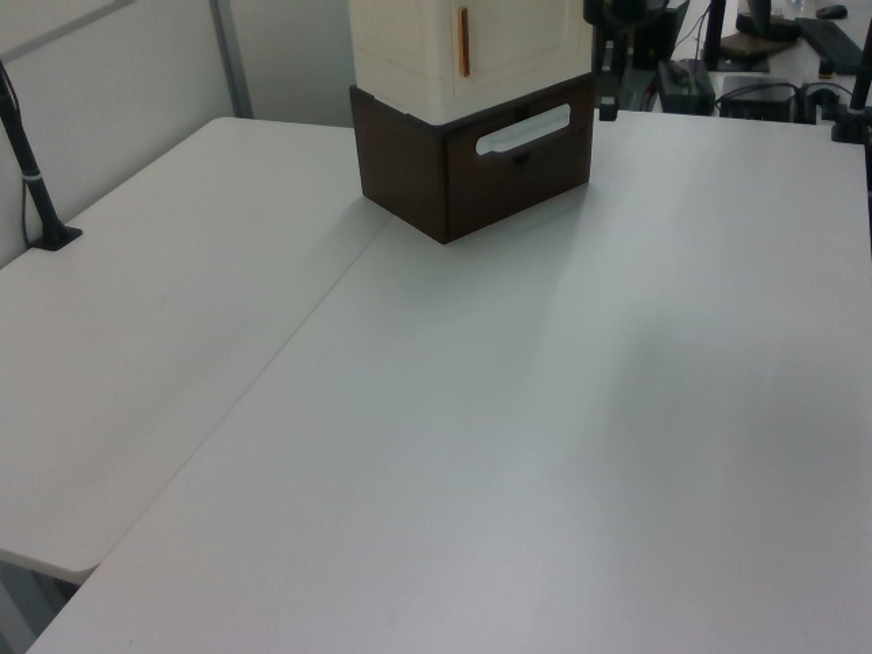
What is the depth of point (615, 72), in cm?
96.9
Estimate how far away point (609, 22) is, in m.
0.957
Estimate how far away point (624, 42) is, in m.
0.987
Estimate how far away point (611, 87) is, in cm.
101.5
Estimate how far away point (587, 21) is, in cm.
97.6
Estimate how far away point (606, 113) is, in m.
1.054
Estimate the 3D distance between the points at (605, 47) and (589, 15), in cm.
4.0
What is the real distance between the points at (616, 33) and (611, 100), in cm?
9.5
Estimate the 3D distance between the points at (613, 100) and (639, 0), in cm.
12.8
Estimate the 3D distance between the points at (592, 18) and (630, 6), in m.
0.045
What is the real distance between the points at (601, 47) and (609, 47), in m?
0.010
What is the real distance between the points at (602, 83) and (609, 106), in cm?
5.5
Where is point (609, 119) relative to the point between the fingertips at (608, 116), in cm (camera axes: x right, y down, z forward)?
0.0, 0.5, -0.6
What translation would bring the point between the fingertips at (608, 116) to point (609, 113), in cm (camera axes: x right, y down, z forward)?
-0.2, 0.1, -1.8
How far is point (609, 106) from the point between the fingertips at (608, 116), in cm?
2.5
